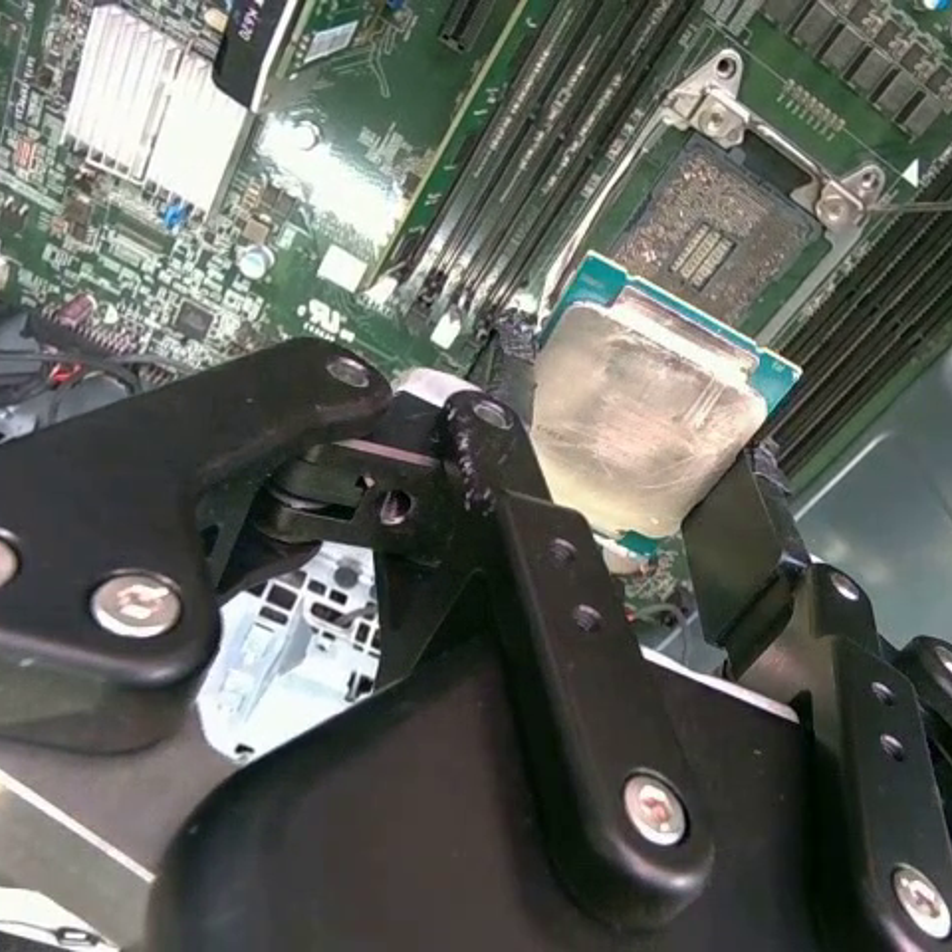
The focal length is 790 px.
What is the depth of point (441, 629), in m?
0.093
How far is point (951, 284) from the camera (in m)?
0.254
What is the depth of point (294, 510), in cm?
9.7
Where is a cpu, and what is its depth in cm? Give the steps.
Location: (641, 423)
Endpoints: (537, 357), (729, 466)
Apparent size = √((729 - 537)² + (466 - 357)²) = 221 px
Physical size ≈ 4.2 cm
Depth = focal length · physical size / apparent size = 790 · 4.2 / 221 = 15.0 cm
